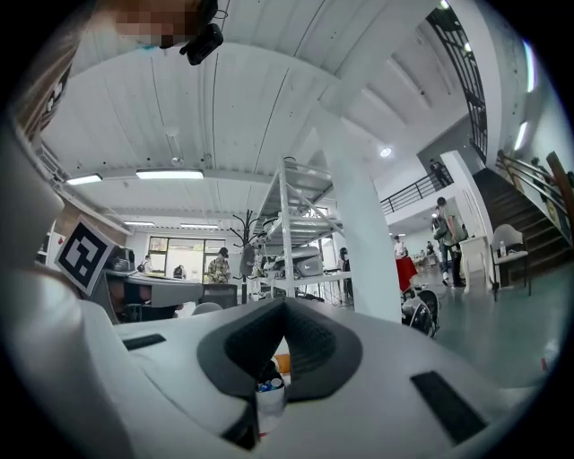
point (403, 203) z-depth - 4.48 m
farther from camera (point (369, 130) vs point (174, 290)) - point (369, 130)
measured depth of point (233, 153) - 1.81 m
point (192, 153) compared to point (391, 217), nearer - point (192, 153)
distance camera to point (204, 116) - 1.18 m
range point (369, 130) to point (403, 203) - 3.21 m
